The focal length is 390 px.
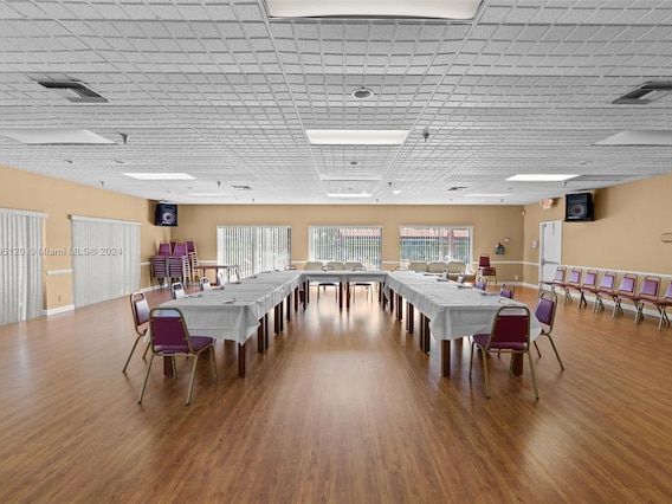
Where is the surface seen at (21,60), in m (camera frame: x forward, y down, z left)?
(3.00, -1.42, 2.33)

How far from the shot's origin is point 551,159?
6.09 m

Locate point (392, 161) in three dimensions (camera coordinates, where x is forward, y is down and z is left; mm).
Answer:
(6429, -1488, -928)

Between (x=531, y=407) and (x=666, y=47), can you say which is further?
(x=531, y=407)

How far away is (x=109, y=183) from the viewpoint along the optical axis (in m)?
9.09

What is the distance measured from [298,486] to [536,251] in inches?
483

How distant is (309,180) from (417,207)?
20.5 ft

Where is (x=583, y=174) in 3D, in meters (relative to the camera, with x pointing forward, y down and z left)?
(7.34, -1.48, -4.74)

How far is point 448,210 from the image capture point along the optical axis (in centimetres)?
1368

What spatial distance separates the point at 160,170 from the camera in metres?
7.38

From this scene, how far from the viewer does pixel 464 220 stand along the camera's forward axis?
13.7 metres

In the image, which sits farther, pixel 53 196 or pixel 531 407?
pixel 53 196

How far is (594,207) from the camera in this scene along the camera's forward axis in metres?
9.48

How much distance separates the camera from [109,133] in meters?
4.95

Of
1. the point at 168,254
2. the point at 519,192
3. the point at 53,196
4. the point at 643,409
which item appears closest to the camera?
the point at 643,409

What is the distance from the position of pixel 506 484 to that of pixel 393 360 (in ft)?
8.18

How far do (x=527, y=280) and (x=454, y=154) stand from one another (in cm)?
920

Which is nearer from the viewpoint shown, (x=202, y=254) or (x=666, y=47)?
(x=666, y=47)

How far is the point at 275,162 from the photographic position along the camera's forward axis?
21.7 ft

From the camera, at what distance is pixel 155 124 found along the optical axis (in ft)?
14.9

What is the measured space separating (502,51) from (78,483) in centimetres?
394

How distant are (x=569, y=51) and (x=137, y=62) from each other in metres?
3.13

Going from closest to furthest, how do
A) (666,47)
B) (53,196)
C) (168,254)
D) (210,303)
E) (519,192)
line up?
(666,47), (210,303), (53,196), (519,192), (168,254)
